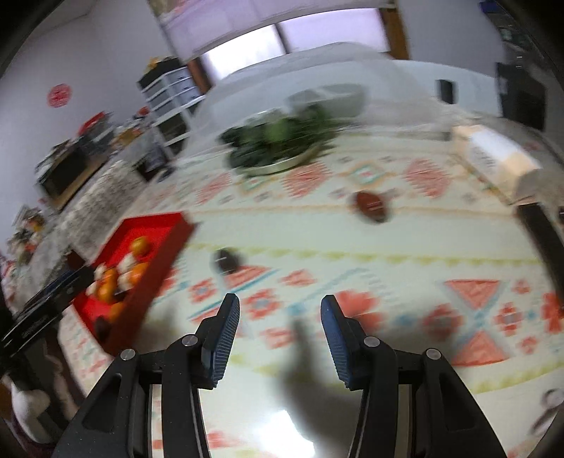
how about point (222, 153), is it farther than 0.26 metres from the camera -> Yes.
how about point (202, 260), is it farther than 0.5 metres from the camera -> No.
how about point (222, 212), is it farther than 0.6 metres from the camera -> No.
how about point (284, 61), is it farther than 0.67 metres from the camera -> No.
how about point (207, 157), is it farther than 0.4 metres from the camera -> Yes.
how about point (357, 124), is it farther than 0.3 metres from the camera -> Yes.
